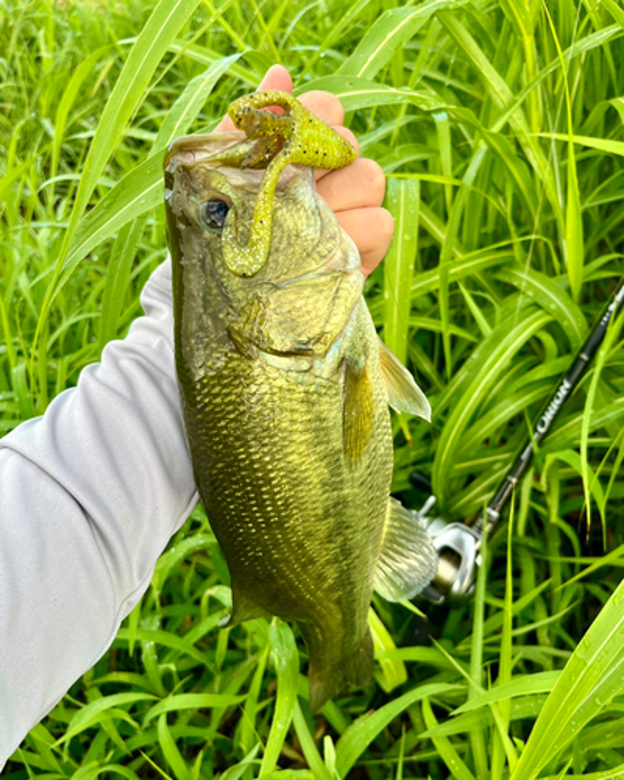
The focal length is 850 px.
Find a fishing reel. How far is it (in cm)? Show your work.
Pixel: (451, 557)
Opposite edges: (434, 496), (457, 604)
Size in the image = √((457 − 434)² + (604 − 496)²) = 110 px
Real size ≈ 9.0 cm
Distance = focal length × real size ÷ size in the image = 850 × 9.0 ÷ 110 = 69.5 cm
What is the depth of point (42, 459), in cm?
54.9
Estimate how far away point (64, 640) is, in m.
0.529
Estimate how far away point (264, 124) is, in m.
0.461
